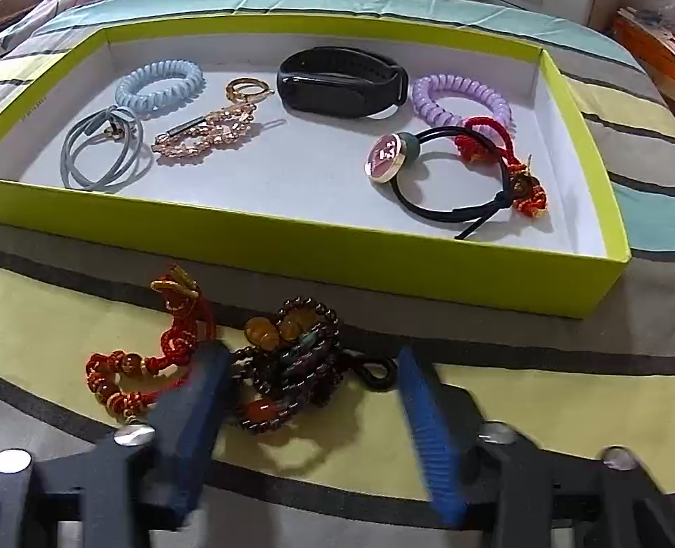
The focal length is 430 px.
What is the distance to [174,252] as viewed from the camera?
147 millimetres

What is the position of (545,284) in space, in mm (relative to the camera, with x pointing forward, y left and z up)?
(123, -65, -4)

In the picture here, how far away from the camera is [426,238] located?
0.378ft

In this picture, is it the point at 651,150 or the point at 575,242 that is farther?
the point at 651,150

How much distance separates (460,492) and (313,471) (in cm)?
5.4

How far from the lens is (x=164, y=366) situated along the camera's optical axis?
0.124 meters

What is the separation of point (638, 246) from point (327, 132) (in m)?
0.152

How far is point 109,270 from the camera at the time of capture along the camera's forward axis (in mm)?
149

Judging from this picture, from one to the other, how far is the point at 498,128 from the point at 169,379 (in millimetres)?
159

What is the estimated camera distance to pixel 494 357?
13.1 cm

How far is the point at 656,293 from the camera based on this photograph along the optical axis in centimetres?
14.0

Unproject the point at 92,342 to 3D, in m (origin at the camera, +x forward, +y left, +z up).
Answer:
(0.132, 0.085, -0.025)

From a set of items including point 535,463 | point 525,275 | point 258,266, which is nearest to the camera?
point 535,463

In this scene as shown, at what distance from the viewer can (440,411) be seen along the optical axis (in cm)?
8.8

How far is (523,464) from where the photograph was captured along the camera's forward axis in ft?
0.231

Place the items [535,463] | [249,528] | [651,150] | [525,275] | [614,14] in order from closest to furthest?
[535,463] < [249,528] < [525,275] < [651,150] < [614,14]

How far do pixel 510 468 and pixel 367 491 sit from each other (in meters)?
0.051

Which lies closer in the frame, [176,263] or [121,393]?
[121,393]

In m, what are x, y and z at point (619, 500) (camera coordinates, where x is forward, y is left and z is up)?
(0.058, -0.052, -0.042)

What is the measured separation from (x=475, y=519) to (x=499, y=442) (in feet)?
0.056

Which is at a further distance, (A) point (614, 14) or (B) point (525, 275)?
(A) point (614, 14)

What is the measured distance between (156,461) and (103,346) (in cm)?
7.6

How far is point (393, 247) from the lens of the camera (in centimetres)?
12.1
